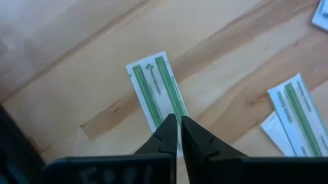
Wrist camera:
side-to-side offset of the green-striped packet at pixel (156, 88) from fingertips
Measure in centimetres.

Left: 1.8 cm

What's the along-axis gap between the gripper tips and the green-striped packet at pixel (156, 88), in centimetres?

3.6 cm

